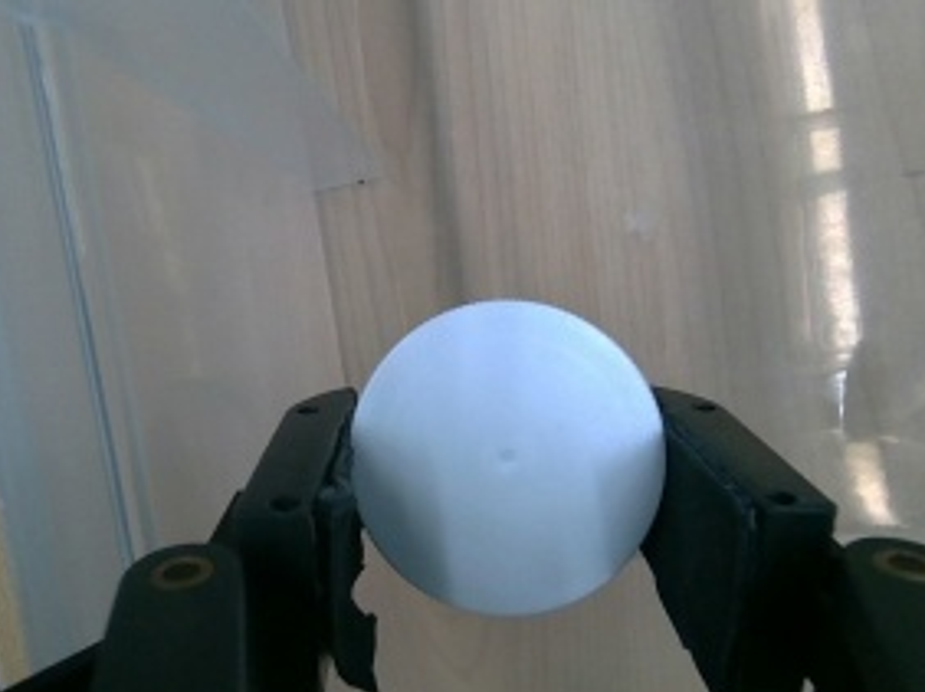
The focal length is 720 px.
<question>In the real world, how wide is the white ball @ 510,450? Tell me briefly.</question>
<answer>The white ball @ 510,450: about 3.9 cm.</answer>
